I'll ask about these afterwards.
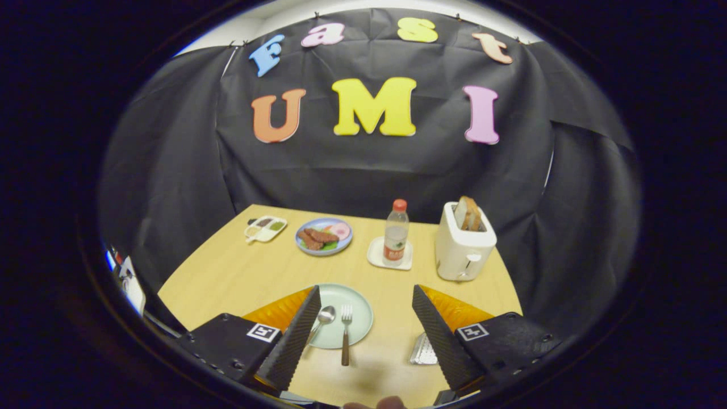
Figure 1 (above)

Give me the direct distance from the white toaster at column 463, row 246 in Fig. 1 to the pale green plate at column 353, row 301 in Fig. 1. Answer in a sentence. As the crow flies, the white toaster at column 463, row 246 in Fig. 1 to the pale green plate at column 353, row 301 in Fig. 1 is 290 millimeters.
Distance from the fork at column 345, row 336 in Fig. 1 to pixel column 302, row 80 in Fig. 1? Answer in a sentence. Between pixel column 302, row 80 in Fig. 1 and the fork at column 345, row 336 in Fig. 1, the distance is 1042 millimeters.
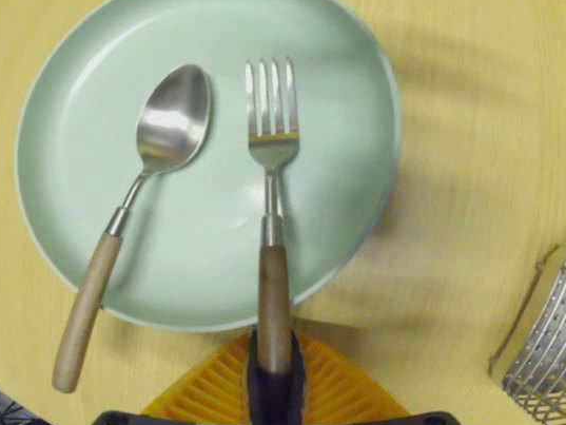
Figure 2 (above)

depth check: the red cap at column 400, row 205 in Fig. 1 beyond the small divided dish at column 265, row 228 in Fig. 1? no
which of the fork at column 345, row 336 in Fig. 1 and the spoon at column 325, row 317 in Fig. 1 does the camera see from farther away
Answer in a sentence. Comparing the fork at column 345, row 336 in Fig. 1 with the spoon at column 325, row 317 in Fig. 1, the object at greater depth is the spoon.
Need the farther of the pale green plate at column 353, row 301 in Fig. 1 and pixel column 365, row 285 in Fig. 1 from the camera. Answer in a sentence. Of the pale green plate at column 353, row 301 in Fig. 1 and pixel column 365, row 285 in Fig. 1, the more distant from the viewpoint is pixel column 365, row 285 in Fig. 1.
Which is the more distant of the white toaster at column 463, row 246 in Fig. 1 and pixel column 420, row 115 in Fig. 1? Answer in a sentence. Of the white toaster at column 463, row 246 in Fig. 1 and pixel column 420, row 115 in Fig. 1, the more remote from the camera is pixel column 420, row 115 in Fig. 1.
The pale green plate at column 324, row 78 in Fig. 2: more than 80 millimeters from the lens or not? yes
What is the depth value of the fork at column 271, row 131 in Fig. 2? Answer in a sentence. Measured from the camera, the fork at column 271, row 131 in Fig. 2 is 153 millimeters away.
